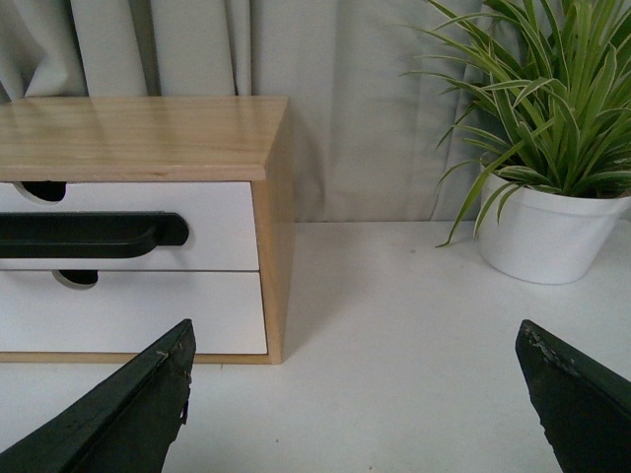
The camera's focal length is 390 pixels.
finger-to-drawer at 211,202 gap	223 millimetres
